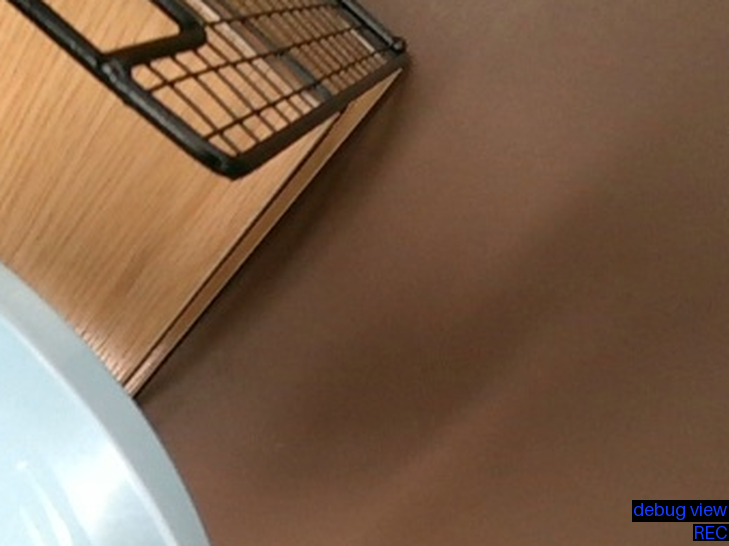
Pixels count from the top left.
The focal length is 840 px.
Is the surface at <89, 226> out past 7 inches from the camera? Yep
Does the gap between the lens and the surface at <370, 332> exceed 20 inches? Nope
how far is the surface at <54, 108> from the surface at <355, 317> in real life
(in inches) 8.6 inches
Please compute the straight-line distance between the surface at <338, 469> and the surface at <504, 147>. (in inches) 7.8 inches
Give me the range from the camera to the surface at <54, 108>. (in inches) 9.7 inches
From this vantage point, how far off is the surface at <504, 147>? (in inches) 15.5 inches
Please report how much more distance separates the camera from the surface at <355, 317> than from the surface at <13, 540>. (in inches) 10.4 inches
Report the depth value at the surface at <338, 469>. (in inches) 18.3 inches
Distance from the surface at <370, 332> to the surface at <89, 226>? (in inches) 8.0 inches
